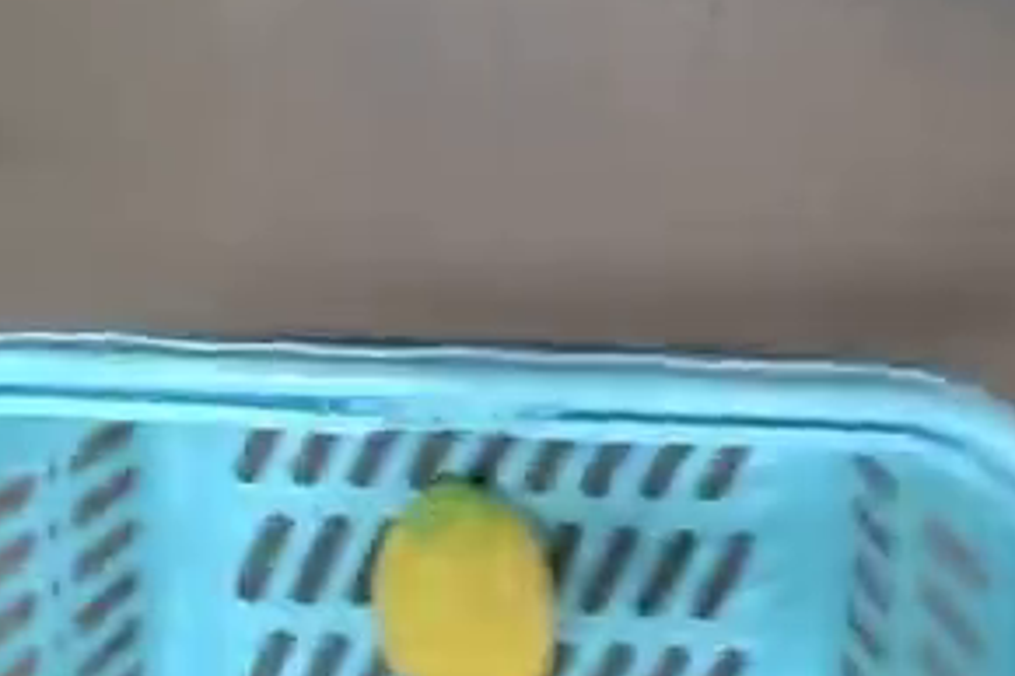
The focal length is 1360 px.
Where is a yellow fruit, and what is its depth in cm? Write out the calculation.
Position in the image: (467, 597)
Endpoints: (372, 598), (554, 598)
Size in pixels = 554 - 372 = 182 px
True size ≈ 6.4 cm
Depth = focal length · true size / size in pixels = 1360 · 6.4 / 182 = 47.8 cm
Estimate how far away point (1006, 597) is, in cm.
34.9
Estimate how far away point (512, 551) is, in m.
0.471
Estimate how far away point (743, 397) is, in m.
0.320
